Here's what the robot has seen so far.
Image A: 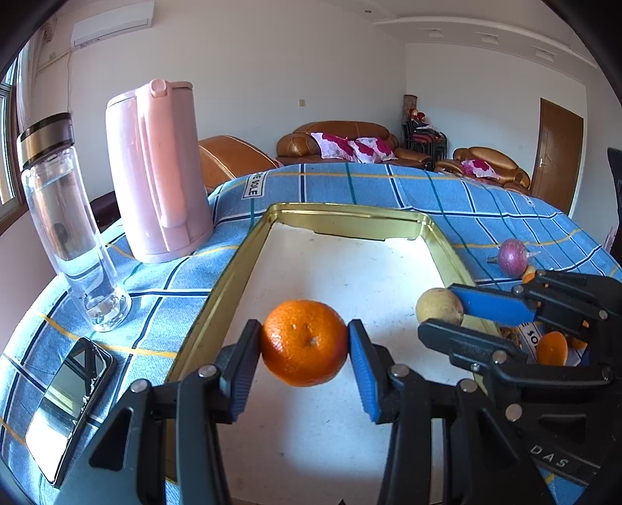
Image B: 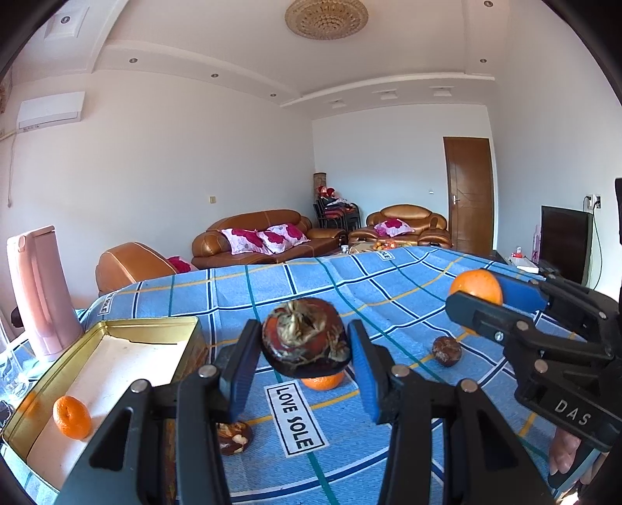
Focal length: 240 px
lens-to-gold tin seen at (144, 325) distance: 29 cm
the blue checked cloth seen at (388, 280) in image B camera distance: 45 cm
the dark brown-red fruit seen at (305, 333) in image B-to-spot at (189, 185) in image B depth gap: 237 cm
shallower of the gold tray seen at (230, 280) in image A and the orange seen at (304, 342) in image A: the orange
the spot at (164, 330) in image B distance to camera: 29 cm
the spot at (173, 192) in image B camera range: 230 cm
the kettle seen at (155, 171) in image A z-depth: 18 cm
